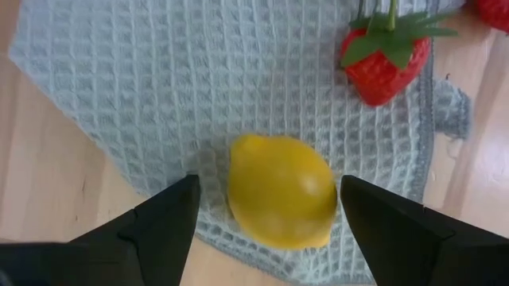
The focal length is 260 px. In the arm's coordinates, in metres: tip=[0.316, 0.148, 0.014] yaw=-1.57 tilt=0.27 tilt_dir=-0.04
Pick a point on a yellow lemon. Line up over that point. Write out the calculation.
Yellow lemon: at (280, 191)
Going straight down, the gripper lands at: (278, 186)
Error right in the image: about -0.001 m
Error up in the image: about 0.002 m
Image right, in the arm's axes = (cos(yaw), sin(yaw)) = (cos(-1.57), sin(-1.57)) = (0.001, -1.000)
Image up, in the arm's axes = (-sin(yaw), cos(yaw)) = (1.000, 0.001)
Move = error right * image right + error up * image up = -0.001 * (0.001, -1.000) + 0.002 * (1.000, 0.001) = (0.002, 0.001) m
Goal = tip + move = (0.316, 0.148) + (0.002, 0.001) = (0.318, 0.149) m
Length of the move = sqrt(0.002^2 + 0.001^2) = 0.002 m
Lined up before the move (within 0.02 m)? 0.002 < 0.02, so yes
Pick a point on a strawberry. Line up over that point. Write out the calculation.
Strawberry: at (388, 48)
Going straight down, the gripper lands at: (278, 186)
Error right in the image: about 0.036 m
Error up in the image: about 0.052 m
Image right, in the arm's axes = (cos(yaw), sin(yaw)) = (cos(-1.57), sin(-1.57)) = (0.001, -1.000)
Image up, in the arm's axes = (-sin(yaw), cos(yaw)) = (1.000, 0.001)
Move = error right * image right + error up * image up = 0.036 * (0.001, -1.000) + 0.052 * (1.000, 0.001) = (0.052, -0.036) m
Goal = tip + move = (0.316, 0.148) + (0.052, -0.036) = (0.368, 0.112) m
Length of the move = sqrt(0.052^2 + (-0.036)^2) = 0.063 m
Lined up before the move (within 0.02 m)? 0.063 >= 0.02, so no
